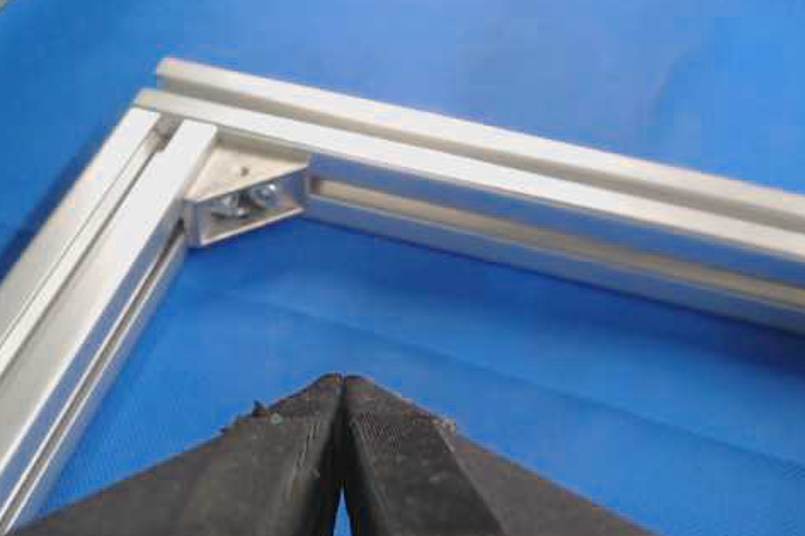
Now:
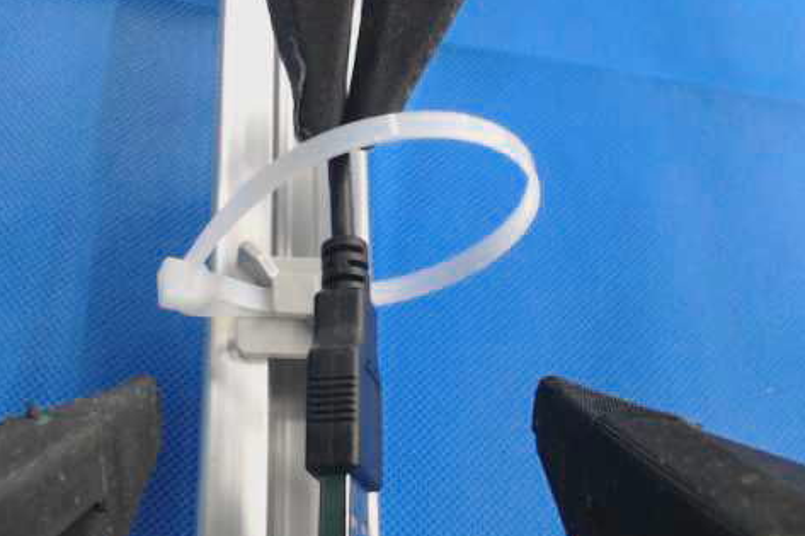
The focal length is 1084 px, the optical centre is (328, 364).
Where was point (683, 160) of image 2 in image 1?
out of view
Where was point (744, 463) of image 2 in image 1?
on the gripper
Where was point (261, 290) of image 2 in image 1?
out of view
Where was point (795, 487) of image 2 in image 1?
on the gripper
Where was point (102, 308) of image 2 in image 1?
out of view
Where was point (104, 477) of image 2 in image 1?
on the gripper
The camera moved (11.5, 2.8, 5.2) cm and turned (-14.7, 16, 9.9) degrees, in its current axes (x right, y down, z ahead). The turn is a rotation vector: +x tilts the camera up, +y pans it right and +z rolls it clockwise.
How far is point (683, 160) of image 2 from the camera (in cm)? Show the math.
Match in image 1: out of view, so can't triangulate
Depth ≈ 26.6 cm
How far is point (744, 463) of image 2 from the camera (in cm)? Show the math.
Match in image 1: it moves with the camera, so can't triangulate
Depth ≈ 10.5 cm
